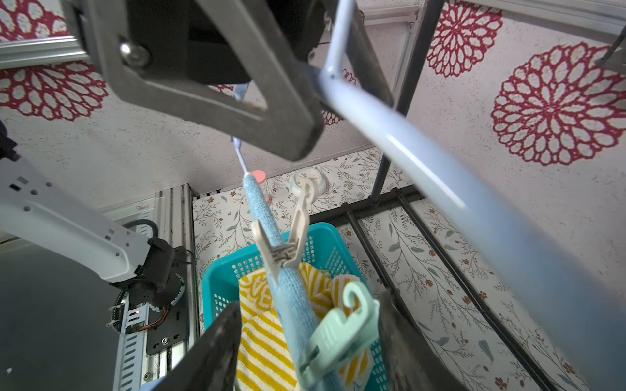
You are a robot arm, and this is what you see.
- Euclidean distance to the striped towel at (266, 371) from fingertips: 0.33 m
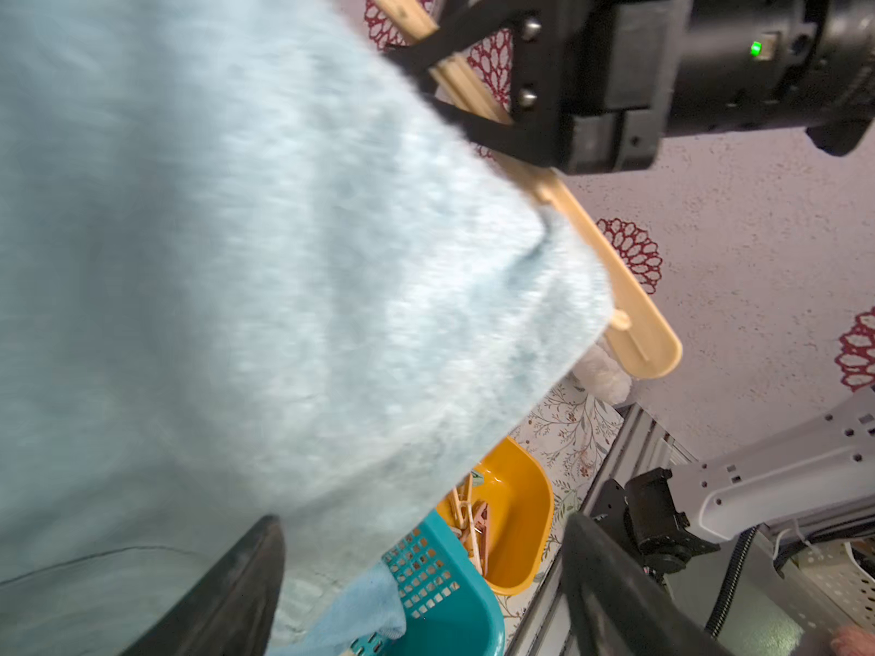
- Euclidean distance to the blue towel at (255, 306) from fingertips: 0.07 m
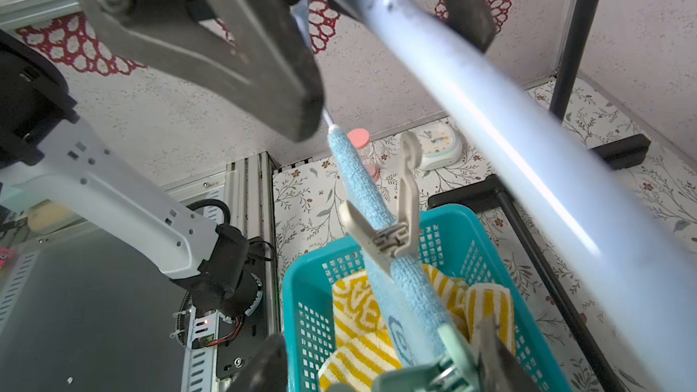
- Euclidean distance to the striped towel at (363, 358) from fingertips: 0.35 m
